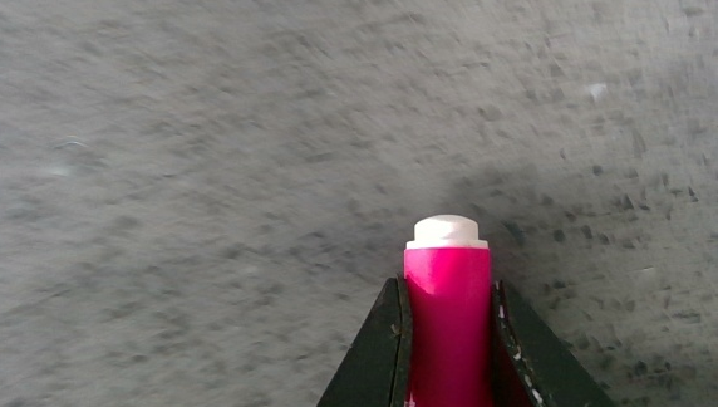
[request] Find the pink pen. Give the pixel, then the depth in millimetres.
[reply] (446, 332), 87 millimeters
